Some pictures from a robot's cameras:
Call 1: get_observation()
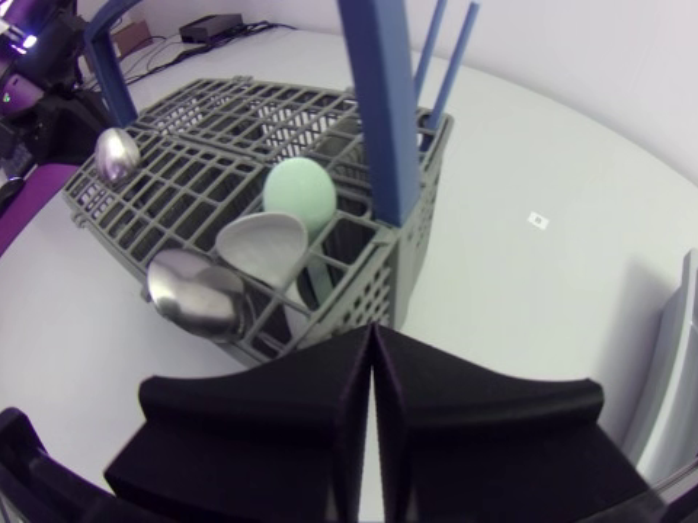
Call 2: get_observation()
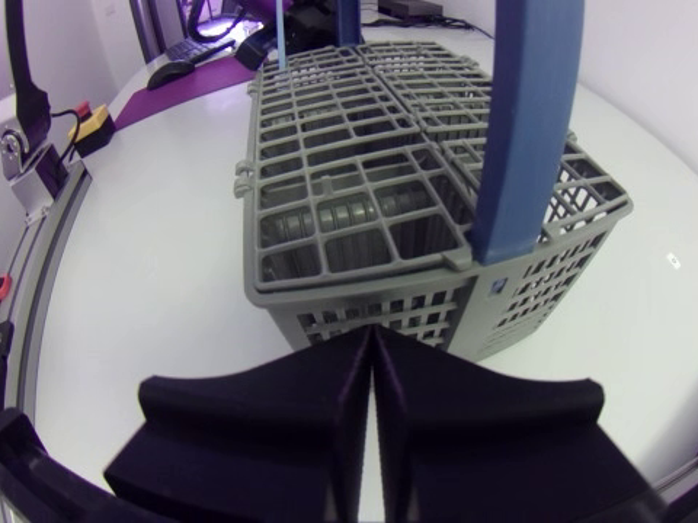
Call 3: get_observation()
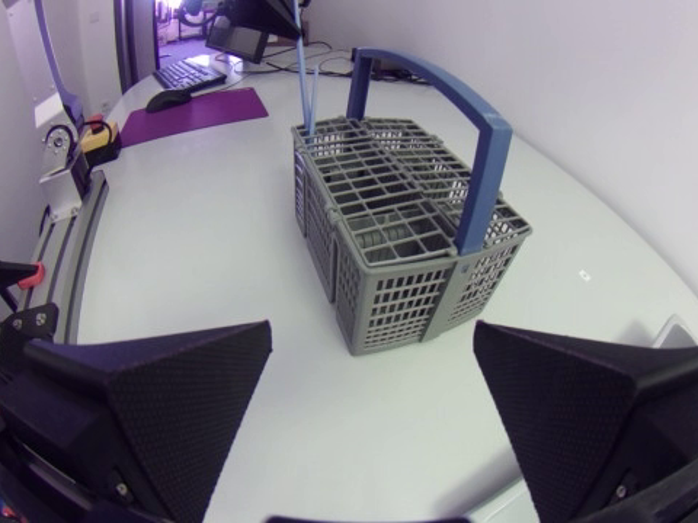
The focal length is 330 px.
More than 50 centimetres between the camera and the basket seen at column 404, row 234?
No
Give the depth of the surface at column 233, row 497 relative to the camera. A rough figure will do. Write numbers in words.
Nineteen centimetres
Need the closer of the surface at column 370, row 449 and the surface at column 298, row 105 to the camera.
The surface at column 370, row 449
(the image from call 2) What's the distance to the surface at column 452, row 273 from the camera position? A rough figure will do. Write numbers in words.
Nine centimetres
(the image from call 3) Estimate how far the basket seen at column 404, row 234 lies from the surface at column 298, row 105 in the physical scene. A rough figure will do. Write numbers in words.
Sixty-one centimetres
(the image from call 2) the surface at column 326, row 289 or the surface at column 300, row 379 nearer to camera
The surface at column 300, row 379
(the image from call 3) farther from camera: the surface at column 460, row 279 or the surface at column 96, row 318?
The surface at column 96, row 318
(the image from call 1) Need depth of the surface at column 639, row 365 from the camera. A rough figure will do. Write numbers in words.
Seventeen centimetres
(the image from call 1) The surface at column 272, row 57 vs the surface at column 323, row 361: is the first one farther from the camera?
Yes
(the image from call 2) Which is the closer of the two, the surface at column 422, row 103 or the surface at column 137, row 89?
The surface at column 422, row 103
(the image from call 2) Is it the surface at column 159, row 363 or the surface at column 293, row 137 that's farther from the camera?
The surface at column 159, row 363
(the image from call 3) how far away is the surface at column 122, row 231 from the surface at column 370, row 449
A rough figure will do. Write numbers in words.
Thirty-nine centimetres
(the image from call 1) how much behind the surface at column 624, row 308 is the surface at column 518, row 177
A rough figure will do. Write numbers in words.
Nine centimetres
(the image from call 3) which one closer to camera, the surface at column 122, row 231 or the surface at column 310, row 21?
The surface at column 122, row 231
